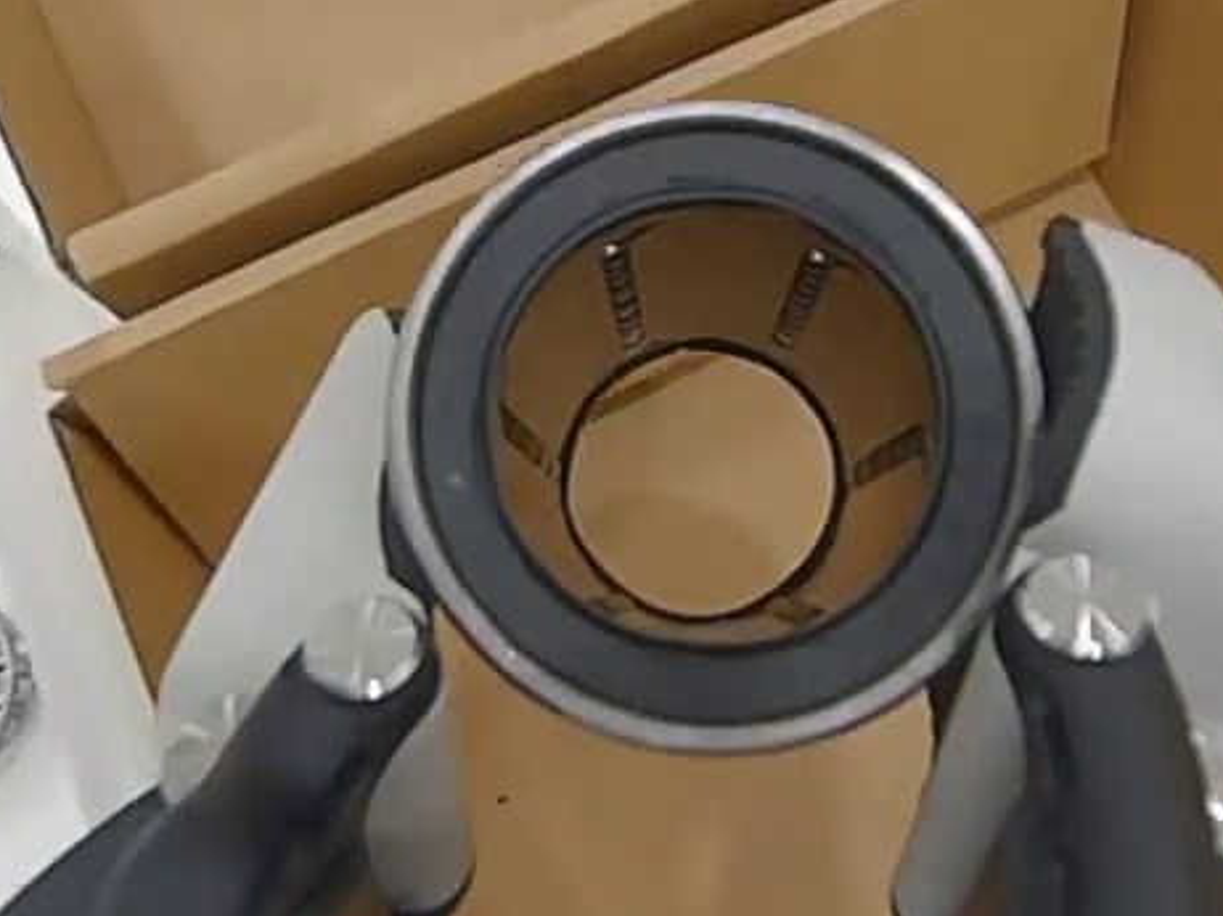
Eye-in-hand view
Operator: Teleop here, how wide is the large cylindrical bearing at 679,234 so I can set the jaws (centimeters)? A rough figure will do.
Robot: 5cm
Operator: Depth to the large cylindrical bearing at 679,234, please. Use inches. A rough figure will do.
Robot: 4in
